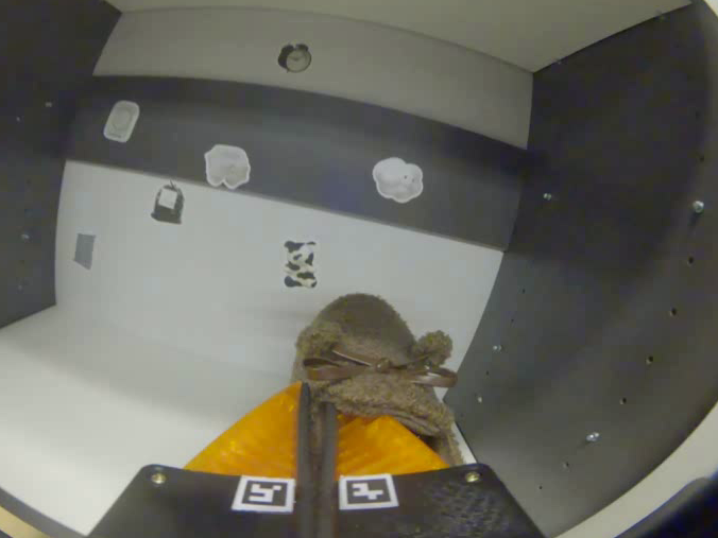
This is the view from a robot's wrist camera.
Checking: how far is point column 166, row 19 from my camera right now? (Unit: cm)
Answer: 22.6 cm
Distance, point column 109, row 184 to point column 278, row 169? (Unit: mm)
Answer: 190 mm
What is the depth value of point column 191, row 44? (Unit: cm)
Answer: 24.3 cm
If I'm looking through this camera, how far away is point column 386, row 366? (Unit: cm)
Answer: 13.7 cm
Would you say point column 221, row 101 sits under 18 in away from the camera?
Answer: yes
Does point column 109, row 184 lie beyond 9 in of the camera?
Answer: yes
